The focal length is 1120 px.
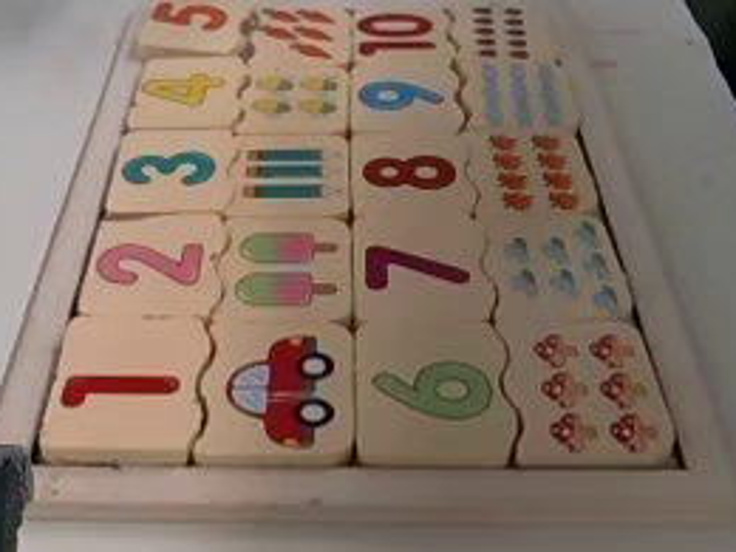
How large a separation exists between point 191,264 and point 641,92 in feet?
0.460

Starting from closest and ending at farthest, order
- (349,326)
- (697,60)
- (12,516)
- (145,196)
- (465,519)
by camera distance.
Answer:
(12,516)
(465,519)
(349,326)
(145,196)
(697,60)

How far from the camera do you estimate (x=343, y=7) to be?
337mm

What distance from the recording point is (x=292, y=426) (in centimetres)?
20.0

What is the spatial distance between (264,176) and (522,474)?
10.4cm

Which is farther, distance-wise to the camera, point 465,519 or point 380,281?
point 380,281

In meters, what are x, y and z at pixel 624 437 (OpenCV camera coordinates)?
(0.046, 0.029, 0.201)

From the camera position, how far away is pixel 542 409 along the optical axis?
205 millimetres

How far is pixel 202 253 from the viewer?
239 millimetres

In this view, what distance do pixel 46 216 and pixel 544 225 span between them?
0.113 meters

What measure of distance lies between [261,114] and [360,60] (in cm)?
3.9

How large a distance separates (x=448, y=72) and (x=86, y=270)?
0.118 meters

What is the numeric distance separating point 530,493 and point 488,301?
4.9 centimetres

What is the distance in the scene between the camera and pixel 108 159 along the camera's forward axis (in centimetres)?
27.1

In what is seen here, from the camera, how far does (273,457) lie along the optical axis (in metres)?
0.195

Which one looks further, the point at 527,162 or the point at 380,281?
the point at 527,162

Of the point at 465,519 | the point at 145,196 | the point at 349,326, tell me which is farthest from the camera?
the point at 145,196

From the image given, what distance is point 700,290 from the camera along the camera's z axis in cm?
24.0

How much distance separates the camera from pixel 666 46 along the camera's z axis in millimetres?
332

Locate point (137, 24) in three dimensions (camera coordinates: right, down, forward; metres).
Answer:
(-0.069, -0.075, 0.335)

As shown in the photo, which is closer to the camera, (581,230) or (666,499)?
(666,499)

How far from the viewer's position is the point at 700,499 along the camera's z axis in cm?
19.2

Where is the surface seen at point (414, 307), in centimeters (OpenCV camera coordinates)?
(0.9, 0.6, 22.6)
